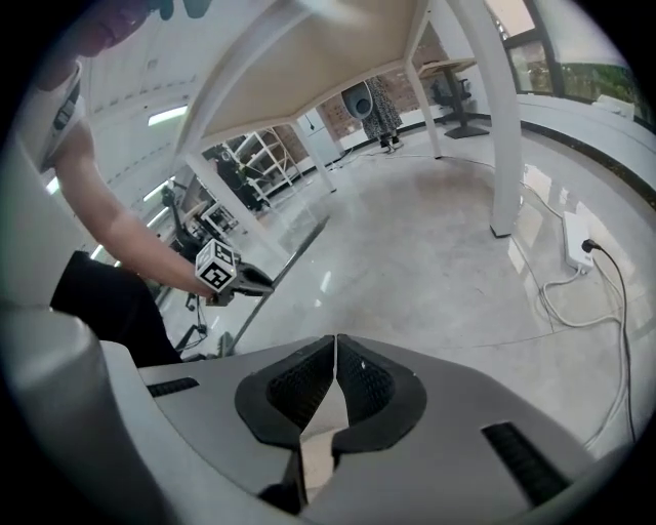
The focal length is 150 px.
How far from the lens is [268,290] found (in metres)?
0.39

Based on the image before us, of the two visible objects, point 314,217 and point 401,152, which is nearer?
point 314,217

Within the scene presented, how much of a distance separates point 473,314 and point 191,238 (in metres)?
1.98

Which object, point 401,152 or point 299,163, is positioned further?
point 299,163

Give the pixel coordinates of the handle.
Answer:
(293, 260)

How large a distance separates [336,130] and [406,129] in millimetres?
1366

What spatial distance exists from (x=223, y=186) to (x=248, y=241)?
4.169ft

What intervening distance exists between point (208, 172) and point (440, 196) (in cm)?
98.9

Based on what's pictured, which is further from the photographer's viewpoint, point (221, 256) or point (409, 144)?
point (409, 144)

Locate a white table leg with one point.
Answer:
[506,133]

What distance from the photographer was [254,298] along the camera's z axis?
0.75 metres

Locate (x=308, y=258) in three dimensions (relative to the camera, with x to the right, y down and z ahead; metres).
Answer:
(-0.136, -0.023, 0.761)

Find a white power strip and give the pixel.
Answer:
[576,241]

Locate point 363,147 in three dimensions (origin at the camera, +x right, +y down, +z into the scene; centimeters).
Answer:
(55.7, -233.1, 265.4)

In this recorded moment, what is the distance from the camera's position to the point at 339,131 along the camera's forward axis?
260.3 cm

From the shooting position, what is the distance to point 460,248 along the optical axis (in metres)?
0.40

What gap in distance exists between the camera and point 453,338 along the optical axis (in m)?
0.27

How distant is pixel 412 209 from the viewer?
0.62 m

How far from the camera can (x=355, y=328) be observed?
1.332 ft

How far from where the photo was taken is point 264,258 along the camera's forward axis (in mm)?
1036
